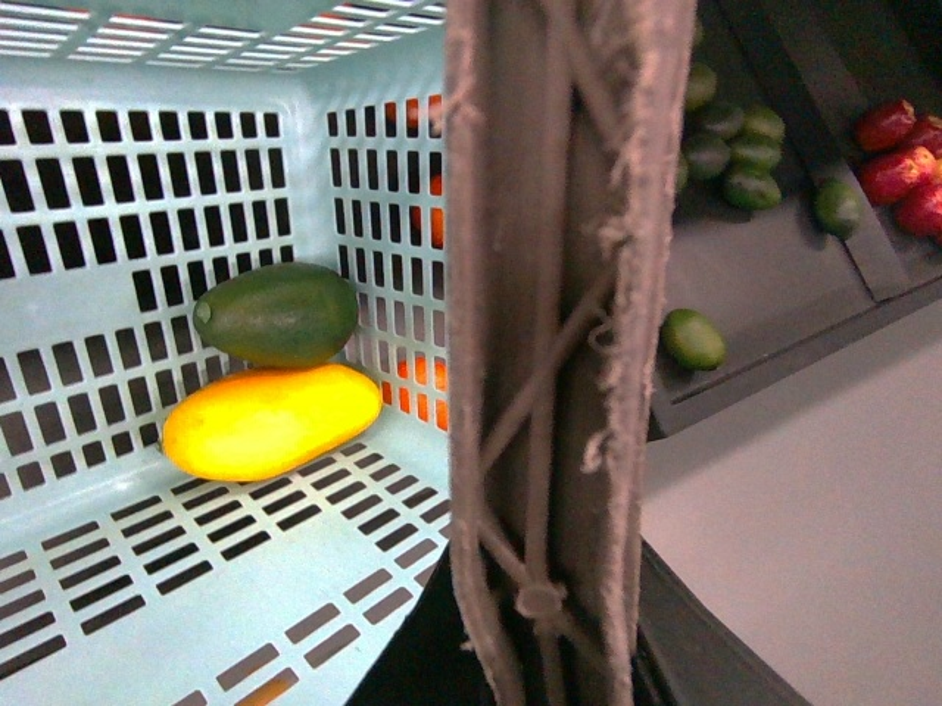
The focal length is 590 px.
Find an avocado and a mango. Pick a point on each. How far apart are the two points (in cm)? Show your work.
Avocado: pixel (277, 312), depth: about 29.4 cm
Mango: pixel (268, 419), depth: about 29.4 cm
Difference in the image plane: about 5.4 cm
Depth difference = 29.4 - 29.4 = 0.0 cm
Straight-line distance = sqrt(difference in the image plane^2 + depth difference^2) = sqrt(5.4^2 + 0.0^2) = 5.4 cm
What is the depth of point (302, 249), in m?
0.339
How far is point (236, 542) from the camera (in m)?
0.270
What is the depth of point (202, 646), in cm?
22.9
